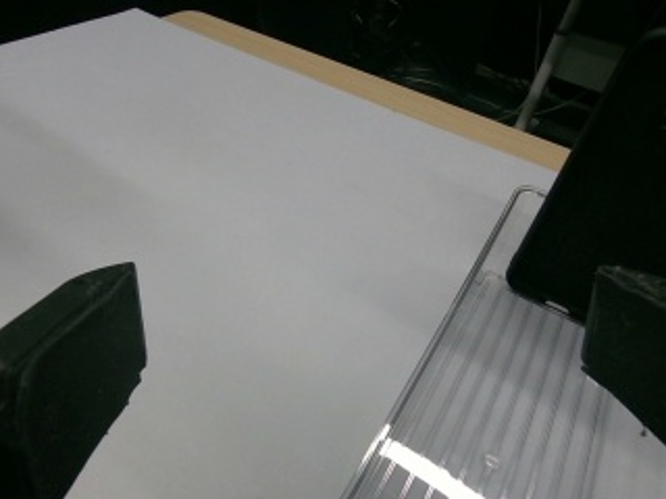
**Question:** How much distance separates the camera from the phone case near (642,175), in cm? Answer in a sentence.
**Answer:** The range from the camera to the phone case near (642,175) is 22.2 cm.

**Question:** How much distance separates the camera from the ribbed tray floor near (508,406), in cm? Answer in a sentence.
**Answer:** The range from the camera to the ribbed tray floor near (508,406) is 24.6 cm.

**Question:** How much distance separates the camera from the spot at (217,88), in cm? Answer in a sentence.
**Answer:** The range from the camera to the spot at (217,88) is 46.4 cm.

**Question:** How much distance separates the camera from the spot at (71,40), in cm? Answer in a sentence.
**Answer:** The range from the camera to the spot at (71,40) is 50.9 cm.

